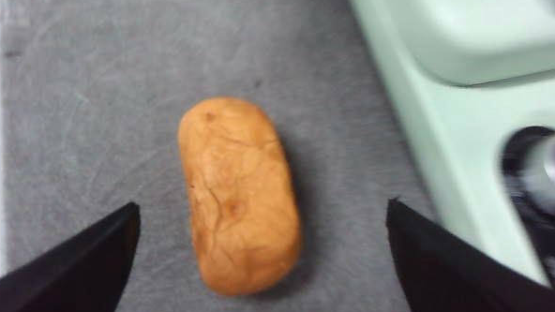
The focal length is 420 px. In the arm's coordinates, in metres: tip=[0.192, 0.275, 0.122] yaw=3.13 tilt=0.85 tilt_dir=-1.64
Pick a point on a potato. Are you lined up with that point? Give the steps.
Potato: at (239, 194)
Going straight down, the gripper lands at: (255, 249)
Error right in the image ≈ -0.007 m
Error up in the image ≈ 0.022 m
Image right, in the arm's axes = (cos(yaw), sin(yaw)) = (cos(3.13), sin(3.13)) = (-1.000, 0.012)
Image up, in the arm's axes = (-sin(yaw), cos(yaw)) = (-0.012, -1.000)
Move = error right × image right + error up × image up = -0.007 × (-1.000, 0.012) + 0.022 × (-0.012, -1.000) = (0.007, -0.022) m
New position = tip + move = (0.192, 0.275) + (0.007, -0.022) = (0.199, 0.253) m
Distance to move = √(0.007² + (-0.022)²) = 0.023 m
Lined up (within 0.02 m)? 0.023 ≥ 0.02, so no
